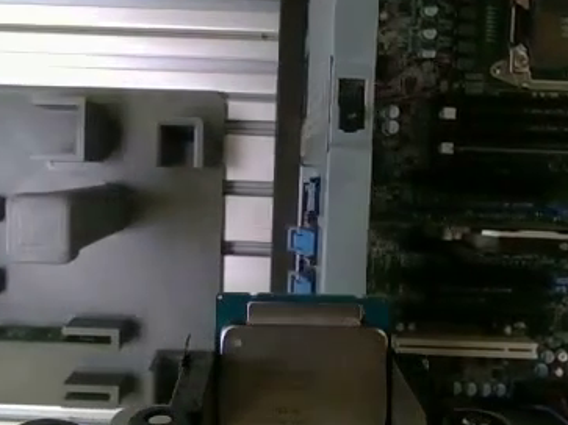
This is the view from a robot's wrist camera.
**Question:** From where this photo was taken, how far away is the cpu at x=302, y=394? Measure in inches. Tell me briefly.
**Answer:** 6.3 in or so.

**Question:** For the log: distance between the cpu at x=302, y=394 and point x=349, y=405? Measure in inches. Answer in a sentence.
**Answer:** I get 0.5 in.

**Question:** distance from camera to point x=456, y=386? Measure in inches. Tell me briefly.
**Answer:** Depth: 15.4 in.

